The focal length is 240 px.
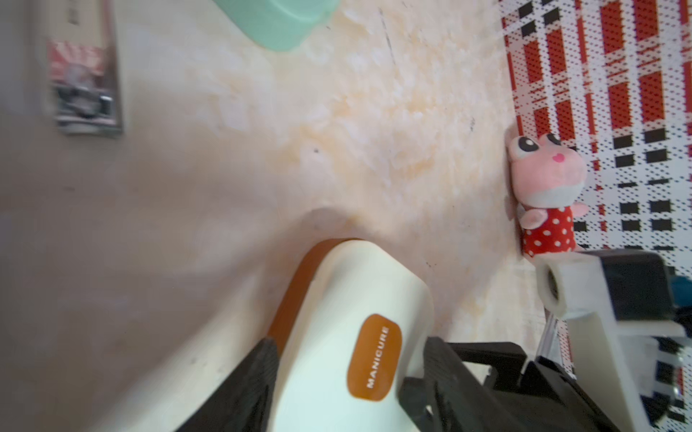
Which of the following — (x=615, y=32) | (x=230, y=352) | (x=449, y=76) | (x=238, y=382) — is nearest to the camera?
(x=238, y=382)

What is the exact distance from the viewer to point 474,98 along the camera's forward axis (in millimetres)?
315

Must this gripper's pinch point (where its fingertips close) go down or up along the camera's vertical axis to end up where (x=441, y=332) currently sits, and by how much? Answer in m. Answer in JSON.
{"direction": "down", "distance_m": 0.053}

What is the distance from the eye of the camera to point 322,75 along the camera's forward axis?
15.4 centimetres

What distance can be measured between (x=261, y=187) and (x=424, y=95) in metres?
0.185

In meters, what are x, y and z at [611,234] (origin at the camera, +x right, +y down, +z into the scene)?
(0.482, 0.036, 0.446)

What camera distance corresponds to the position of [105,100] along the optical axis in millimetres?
79

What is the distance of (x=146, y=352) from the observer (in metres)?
0.092

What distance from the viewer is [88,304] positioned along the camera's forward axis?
0.083 metres

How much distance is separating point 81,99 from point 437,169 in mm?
239

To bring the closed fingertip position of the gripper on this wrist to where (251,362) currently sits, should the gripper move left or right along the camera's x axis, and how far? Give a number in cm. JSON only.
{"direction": "left", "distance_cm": 3.2}

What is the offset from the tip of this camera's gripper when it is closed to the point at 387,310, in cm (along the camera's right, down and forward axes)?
(2.2, 0.2, 4.5)

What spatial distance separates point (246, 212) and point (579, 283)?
0.570 feet

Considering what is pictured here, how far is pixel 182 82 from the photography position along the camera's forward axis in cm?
10.4

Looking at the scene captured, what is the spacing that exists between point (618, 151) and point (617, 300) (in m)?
0.455

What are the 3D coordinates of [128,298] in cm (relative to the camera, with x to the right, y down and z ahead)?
(-8.2, 2.9, 9.0)

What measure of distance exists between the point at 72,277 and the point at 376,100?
185 millimetres

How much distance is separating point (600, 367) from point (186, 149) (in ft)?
0.744

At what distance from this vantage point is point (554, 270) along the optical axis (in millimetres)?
134

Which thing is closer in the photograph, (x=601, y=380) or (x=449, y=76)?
(x=601, y=380)

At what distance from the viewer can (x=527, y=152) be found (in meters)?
0.360

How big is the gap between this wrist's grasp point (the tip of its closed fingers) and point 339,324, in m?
0.024

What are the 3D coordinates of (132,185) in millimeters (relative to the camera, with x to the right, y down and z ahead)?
(-82, -10, 92)

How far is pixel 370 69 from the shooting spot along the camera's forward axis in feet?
0.605

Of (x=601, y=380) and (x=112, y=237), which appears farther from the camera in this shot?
(x=601, y=380)

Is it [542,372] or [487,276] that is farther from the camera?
[487,276]

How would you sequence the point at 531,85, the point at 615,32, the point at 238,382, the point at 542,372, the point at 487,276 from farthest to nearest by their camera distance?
the point at 531,85 → the point at 615,32 → the point at 487,276 → the point at 542,372 → the point at 238,382
